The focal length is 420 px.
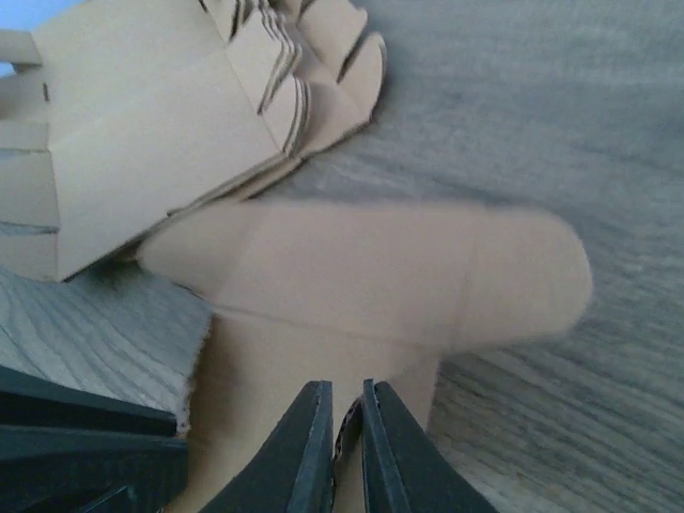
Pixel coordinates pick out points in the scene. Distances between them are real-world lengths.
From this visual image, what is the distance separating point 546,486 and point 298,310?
0.14 meters

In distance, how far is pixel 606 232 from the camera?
0.20 metres

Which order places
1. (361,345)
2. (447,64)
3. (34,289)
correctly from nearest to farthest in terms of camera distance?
(361,345)
(447,64)
(34,289)

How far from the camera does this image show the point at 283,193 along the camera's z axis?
0.28 meters

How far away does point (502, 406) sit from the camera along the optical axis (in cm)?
17.8

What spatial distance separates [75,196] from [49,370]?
13.0 cm

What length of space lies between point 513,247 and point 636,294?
5.5cm

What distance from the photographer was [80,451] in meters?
0.10

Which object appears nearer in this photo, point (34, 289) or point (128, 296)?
point (128, 296)

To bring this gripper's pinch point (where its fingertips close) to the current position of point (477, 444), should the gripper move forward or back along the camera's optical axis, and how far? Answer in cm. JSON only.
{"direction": "forward", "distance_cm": 8.0}

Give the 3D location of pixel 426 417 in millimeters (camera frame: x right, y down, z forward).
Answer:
(39, 73, 188)

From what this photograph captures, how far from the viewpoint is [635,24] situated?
0.24 m

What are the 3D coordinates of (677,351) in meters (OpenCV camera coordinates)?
(0.135, 0.038, 0.165)

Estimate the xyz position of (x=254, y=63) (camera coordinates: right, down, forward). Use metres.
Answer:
(-0.064, -0.144, 0.310)

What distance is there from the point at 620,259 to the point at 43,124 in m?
0.46

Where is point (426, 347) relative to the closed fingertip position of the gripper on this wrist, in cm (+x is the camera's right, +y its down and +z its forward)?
(4.0, 1.0, 10.6)

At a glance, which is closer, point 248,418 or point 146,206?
point 248,418

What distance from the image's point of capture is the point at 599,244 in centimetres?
19.4

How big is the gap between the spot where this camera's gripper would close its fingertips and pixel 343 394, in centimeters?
11.4

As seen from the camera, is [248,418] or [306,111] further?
[306,111]

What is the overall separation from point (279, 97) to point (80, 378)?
0.747 feet

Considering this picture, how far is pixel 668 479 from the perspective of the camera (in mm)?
150

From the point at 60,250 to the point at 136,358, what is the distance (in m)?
0.11

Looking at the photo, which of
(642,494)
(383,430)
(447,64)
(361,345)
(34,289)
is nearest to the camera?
(383,430)

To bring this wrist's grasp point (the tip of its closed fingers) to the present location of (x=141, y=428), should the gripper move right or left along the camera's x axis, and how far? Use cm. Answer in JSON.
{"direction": "left", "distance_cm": 6.1}

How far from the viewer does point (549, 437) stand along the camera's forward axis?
0.549 feet

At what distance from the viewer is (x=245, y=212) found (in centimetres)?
28.2
